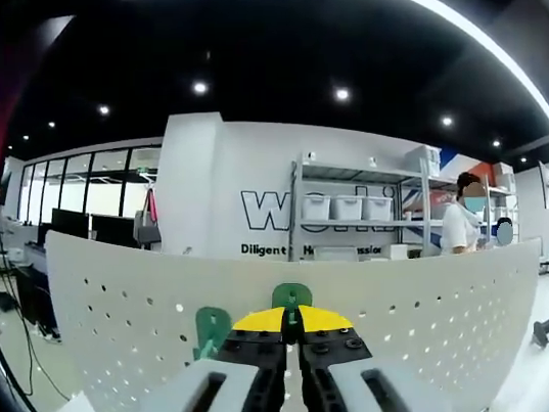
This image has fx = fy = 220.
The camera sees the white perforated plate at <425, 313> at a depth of 5.1 in.
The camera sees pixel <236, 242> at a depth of 100.5 in.
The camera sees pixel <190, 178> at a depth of 93.8 in.
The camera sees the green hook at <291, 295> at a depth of 4.9 in.
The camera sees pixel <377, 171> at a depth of 83.7 in.
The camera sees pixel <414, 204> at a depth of 103.6 in.
